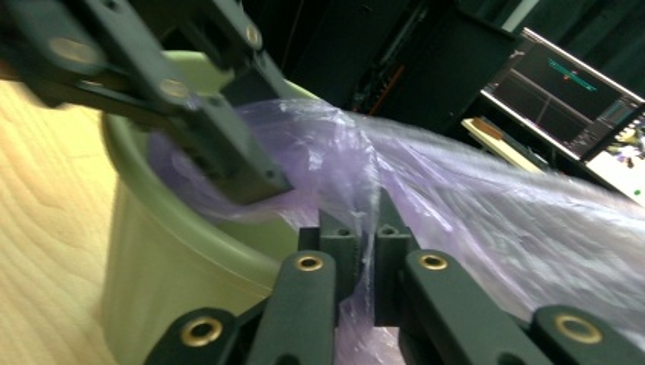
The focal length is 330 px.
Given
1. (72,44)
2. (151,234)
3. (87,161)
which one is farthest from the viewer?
(87,161)

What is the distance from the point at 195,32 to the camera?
12.5cm

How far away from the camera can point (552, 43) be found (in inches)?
59.34

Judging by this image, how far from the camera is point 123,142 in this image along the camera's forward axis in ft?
0.450

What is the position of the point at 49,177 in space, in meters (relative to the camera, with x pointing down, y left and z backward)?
(-0.005, 0.275, -0.332)

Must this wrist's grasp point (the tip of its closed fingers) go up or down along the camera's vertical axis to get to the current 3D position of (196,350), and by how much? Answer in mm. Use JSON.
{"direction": "down", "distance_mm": 19}

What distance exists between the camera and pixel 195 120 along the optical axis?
0.307 ft

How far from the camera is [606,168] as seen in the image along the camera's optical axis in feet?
4.936

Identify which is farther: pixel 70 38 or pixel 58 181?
pixel 58 181

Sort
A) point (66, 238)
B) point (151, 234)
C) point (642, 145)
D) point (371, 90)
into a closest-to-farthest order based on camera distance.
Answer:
1. point (151, 234)
2. point (66, 238)
3. point (642, 145)
4. point (371, 90)

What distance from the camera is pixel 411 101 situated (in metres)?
1.830

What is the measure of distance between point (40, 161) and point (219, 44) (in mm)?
329

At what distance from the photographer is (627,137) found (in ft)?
4.754

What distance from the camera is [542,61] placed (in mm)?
1533

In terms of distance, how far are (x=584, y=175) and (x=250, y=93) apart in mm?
1900

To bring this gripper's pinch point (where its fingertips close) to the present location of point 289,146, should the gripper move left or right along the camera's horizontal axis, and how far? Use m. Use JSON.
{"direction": "left", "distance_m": 0.019}

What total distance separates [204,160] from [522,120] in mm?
1838

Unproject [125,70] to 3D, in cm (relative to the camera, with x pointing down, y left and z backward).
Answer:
(-2.8, 4.9, -8.1)

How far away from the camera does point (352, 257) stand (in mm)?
80

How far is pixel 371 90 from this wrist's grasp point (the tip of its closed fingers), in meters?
2.035

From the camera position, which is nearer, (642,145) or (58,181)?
(58,181)

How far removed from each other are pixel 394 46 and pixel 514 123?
788 millimetres

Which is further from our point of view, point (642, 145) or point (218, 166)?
point (642, 145)

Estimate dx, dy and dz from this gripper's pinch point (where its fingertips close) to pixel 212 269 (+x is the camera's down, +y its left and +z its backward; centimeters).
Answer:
(3.3, 5.8, -3.6)

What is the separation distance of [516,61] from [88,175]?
70.83 inches

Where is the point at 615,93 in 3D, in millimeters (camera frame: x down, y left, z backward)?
(-390, -1286, -1439)

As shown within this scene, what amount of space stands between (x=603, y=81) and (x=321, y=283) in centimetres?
192.1
